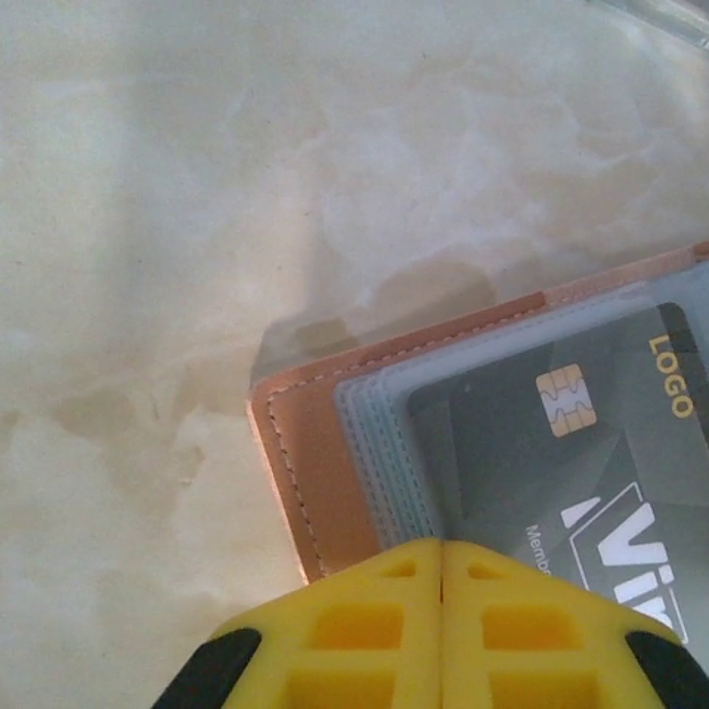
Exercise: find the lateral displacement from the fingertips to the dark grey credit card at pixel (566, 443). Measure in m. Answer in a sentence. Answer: The horizontal offset in the image from the tool tip to the dark grey credit card at pixel (566, 443) is 0.021 m right.
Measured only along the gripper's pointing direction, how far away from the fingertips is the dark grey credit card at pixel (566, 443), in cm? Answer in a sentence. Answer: In the pointing direction, the distance still to close between the jaws and the dark grey credit card at pixel (566, 443) is 1.4 cm.
